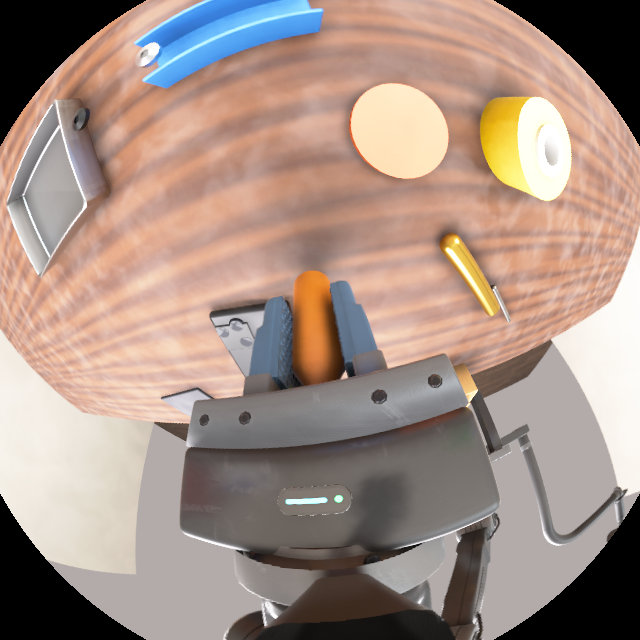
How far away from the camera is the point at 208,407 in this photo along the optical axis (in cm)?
7.0

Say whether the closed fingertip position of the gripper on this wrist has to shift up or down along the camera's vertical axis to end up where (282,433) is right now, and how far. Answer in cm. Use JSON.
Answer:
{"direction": "down", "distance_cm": 3.7}

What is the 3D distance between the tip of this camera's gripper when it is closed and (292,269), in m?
0.048

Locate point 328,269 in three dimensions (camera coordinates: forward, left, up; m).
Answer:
(0.163, -0.006, 0.038)

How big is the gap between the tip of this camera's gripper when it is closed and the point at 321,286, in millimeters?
17

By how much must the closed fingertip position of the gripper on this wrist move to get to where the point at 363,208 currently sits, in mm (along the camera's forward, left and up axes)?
(1, -33, 71)

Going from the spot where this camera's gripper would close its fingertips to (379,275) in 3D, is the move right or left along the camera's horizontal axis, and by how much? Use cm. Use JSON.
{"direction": "right", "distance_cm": 5.1}

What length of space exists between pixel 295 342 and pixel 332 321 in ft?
0.072

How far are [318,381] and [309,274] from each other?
77 millimetres

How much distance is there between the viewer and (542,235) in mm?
137

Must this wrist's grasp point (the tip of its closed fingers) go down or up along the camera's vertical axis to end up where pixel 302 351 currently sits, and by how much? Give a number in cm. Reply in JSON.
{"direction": "down", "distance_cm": 1.8}

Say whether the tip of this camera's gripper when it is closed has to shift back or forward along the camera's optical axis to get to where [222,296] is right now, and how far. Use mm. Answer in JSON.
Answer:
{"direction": "forward", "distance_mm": 41}

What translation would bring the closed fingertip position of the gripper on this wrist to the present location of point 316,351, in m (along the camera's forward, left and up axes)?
(-0.037, -0.002, -0.018)

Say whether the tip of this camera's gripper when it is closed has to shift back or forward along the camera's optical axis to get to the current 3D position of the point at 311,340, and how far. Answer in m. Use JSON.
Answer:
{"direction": "back", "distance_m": 0.032}

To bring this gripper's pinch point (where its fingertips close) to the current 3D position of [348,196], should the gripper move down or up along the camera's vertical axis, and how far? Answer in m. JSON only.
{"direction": "up", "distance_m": 0.076}

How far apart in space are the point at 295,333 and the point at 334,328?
2.0cm

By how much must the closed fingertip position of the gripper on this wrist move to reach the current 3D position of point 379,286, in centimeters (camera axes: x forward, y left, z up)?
(4.6, -5.3, 2.4)

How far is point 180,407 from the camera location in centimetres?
30.5

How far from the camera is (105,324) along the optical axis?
0.583ft

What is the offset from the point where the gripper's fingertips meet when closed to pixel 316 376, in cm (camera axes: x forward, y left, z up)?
(-4.0, -0.2, -2.8)
